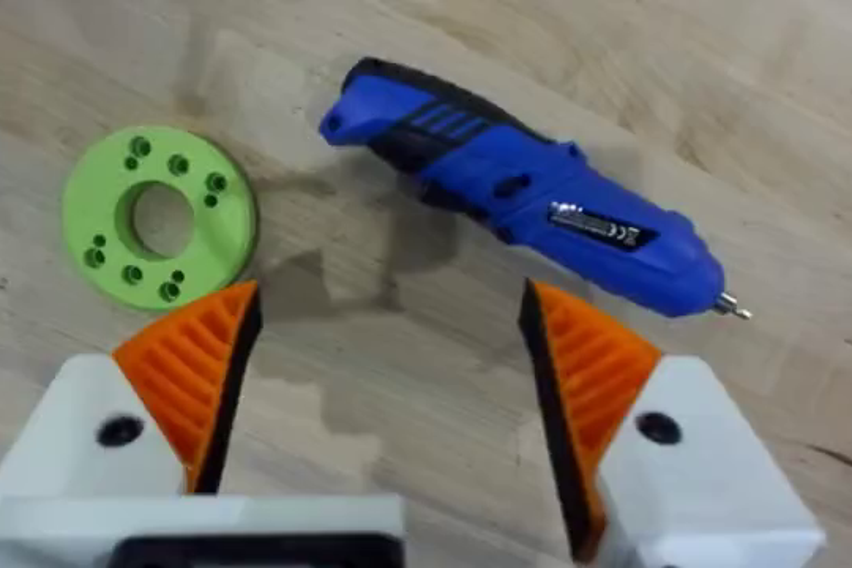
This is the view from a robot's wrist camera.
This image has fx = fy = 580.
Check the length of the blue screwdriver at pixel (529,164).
~0.188 meters
